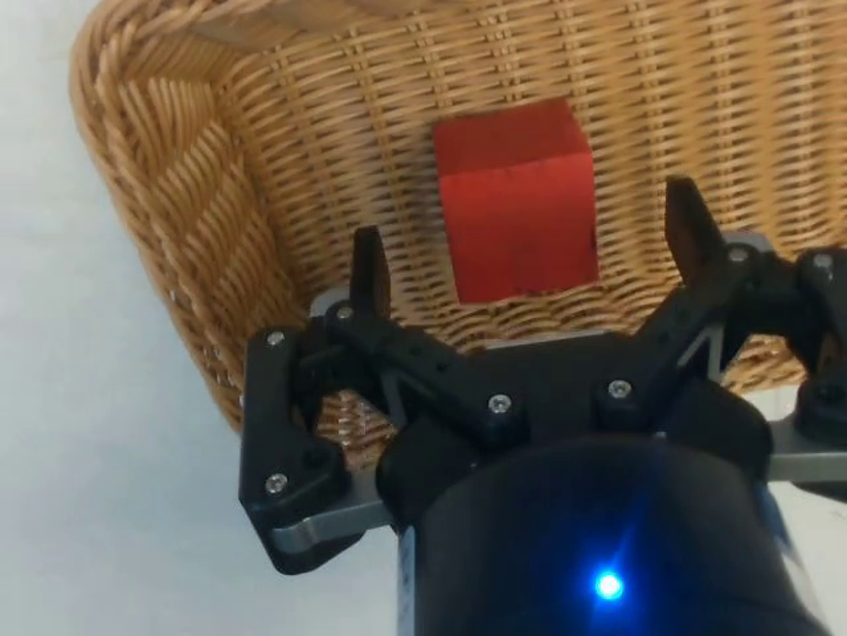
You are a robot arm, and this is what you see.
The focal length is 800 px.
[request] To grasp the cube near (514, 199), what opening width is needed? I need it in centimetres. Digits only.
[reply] 4.8
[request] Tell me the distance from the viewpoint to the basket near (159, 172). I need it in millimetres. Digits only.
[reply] 263
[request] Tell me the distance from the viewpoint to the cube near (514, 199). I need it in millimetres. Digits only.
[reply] 260
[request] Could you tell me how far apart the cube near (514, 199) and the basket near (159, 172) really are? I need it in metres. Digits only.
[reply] 0.115
